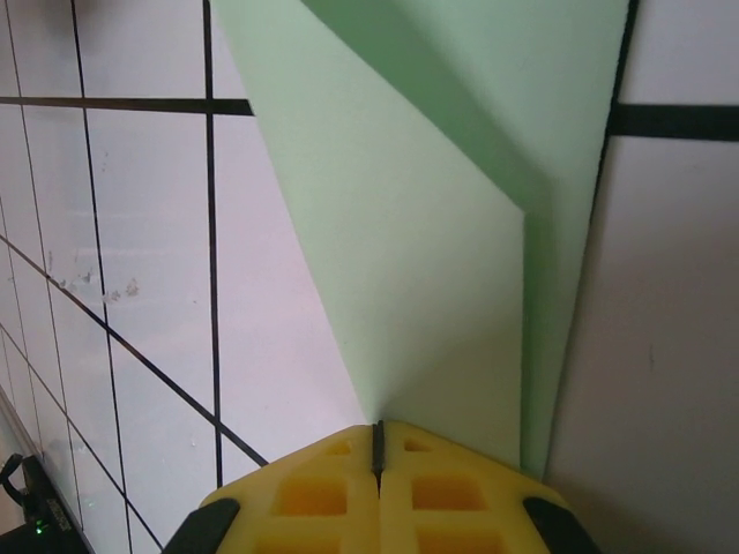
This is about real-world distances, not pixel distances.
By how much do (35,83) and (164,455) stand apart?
0.628 ft

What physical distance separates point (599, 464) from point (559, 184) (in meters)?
0.04

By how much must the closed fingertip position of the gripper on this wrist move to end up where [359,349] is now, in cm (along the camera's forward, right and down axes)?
(0.4, -0.4, -2.0)

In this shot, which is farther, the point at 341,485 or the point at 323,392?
the point at 323,392

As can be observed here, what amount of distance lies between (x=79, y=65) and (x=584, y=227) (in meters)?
0.20

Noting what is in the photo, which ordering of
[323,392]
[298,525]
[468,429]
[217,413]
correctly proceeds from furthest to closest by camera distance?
[217,413] → [323,392] → [468,429] → [298,525]

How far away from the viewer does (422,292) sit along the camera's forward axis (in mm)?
84

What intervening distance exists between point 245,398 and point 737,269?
0.12 meters

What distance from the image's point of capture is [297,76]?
93 mm

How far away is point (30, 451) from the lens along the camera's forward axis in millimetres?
442

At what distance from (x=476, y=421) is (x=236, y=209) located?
8.2cm

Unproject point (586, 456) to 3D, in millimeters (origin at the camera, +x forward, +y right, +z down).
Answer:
(70, 33, 27)

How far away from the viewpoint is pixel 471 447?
8.2cm

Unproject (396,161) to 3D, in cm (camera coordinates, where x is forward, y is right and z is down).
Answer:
(8.2, 0.5, -2.2)

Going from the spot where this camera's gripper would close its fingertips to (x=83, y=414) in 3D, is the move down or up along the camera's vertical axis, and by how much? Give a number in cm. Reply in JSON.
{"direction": "down", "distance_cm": 4.7}

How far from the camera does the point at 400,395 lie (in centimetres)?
9.1

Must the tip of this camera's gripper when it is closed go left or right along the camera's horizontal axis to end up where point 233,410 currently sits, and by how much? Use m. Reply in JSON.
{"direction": "left", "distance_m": 0.045}

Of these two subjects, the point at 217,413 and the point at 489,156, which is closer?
the point at 489,156

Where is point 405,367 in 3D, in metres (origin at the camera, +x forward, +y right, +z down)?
(0.089, 0.007, 0.017)

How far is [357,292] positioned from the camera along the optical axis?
94 millimetres

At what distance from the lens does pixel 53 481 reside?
1.294 feet

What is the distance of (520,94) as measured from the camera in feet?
0.22

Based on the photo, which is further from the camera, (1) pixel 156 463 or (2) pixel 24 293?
(2) pixel 24 293

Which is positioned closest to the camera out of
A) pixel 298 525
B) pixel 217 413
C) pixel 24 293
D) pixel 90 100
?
pixel 298 525

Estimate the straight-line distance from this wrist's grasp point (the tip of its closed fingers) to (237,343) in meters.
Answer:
0.06

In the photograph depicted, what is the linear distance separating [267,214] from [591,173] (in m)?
0.08

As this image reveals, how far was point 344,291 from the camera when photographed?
0.10m
